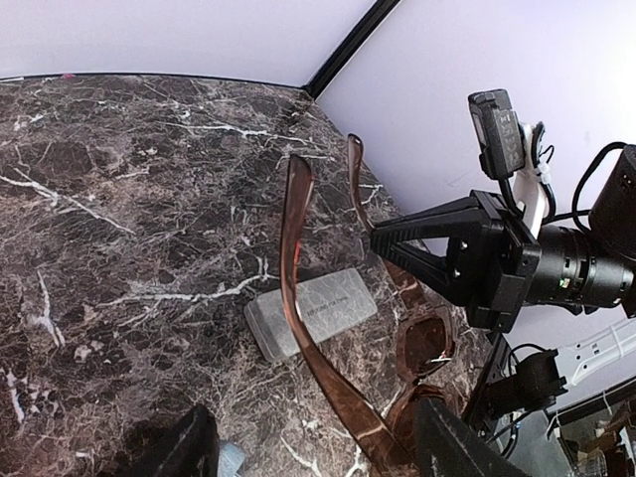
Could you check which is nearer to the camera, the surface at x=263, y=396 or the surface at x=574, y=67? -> The surface at x=263, y=396
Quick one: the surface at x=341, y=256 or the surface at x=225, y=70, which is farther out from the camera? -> The surface at x=225, y=70
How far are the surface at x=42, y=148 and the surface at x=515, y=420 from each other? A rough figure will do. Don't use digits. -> Seven hundred twenty-seven millimetres
